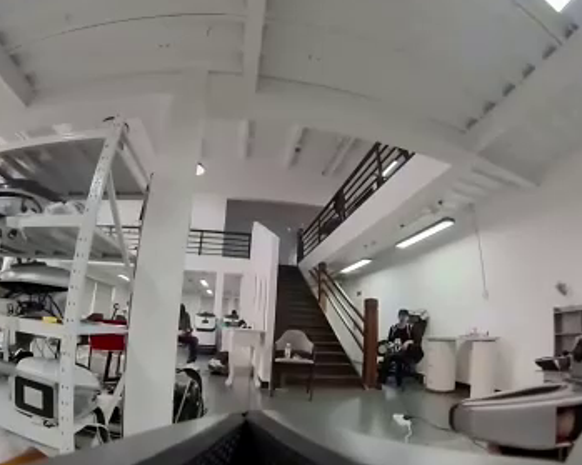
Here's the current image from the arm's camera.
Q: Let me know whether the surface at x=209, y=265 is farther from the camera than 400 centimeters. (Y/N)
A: Y
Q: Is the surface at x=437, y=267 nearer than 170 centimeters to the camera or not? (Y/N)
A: N
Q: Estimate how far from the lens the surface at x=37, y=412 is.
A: 47 centimeters
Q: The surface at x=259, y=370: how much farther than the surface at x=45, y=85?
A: 144 centimeters
